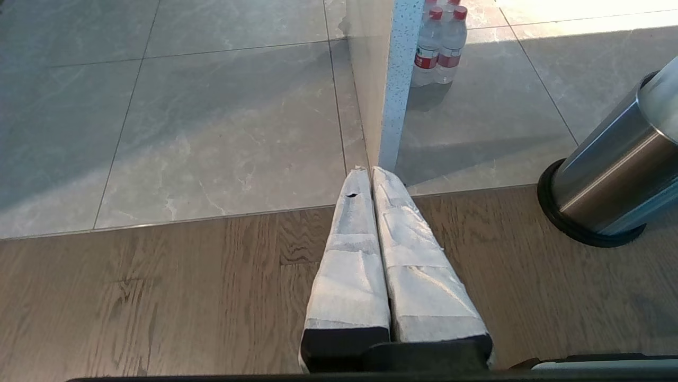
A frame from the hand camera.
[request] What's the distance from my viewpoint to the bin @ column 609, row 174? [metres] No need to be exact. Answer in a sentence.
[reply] The bin @ column 609, row 174 appears at a camera distance of 0.63 metres.
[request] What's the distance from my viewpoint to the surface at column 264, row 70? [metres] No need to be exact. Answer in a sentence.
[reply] The surface at column 264, row 70 appears at a camera distance of 1.08 metres.
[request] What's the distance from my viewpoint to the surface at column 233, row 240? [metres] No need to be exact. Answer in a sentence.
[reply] The surface at column 233, row 240 appears at a camera distance of 0.79 metres.
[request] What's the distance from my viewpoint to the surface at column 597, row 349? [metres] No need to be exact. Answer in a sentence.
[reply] The surface at column 597, row 349 appears at a camera distance of 0.65 metres.
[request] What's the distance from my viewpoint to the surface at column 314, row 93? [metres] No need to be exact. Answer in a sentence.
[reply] The surface at column 314, row 93 appears at a camera distance of 1.03 metres.
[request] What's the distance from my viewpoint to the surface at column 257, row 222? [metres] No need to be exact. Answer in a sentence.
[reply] The surface at column 257, row 222 appears at a camera distance of 0.82 metres.
